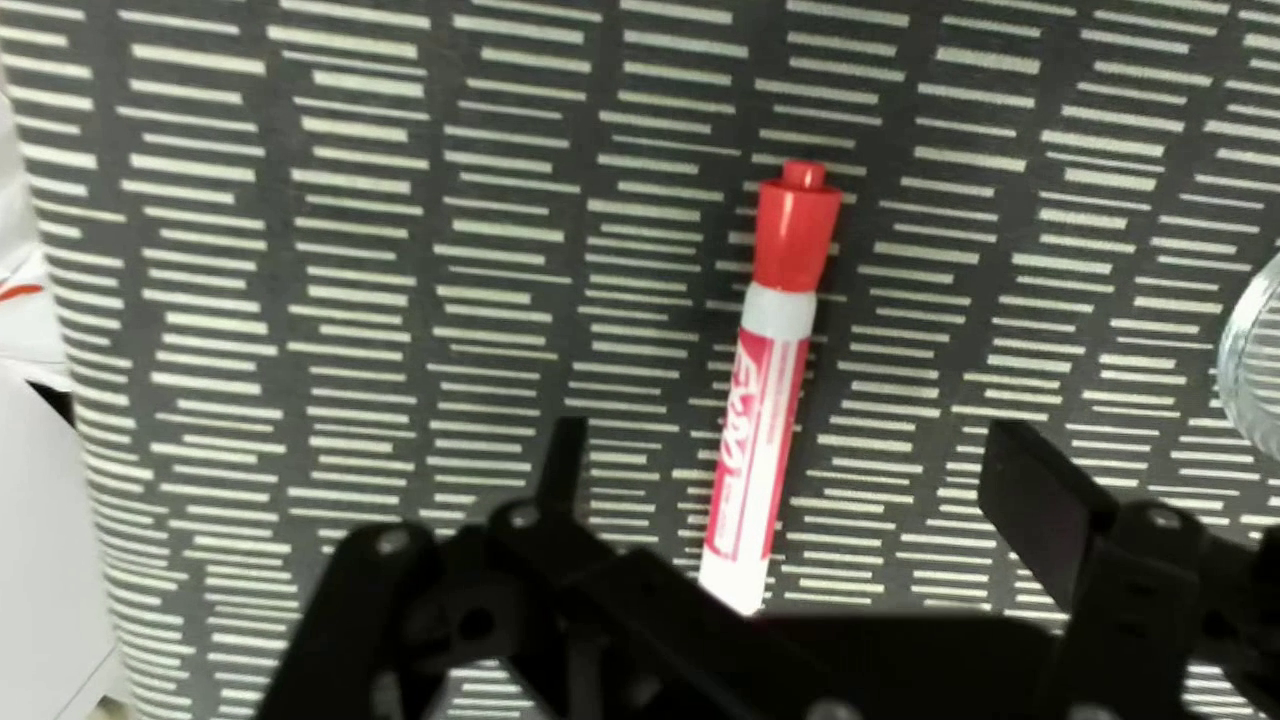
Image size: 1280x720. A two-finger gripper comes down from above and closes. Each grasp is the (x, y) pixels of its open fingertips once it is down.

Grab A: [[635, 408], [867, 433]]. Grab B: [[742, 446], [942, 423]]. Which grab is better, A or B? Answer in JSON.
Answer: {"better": "A", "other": "finger_hits_object"}

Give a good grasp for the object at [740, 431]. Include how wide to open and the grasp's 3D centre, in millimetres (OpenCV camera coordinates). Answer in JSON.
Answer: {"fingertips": [[683, 387], [831, 397]], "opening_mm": 40, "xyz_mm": [30, 8, 194]}

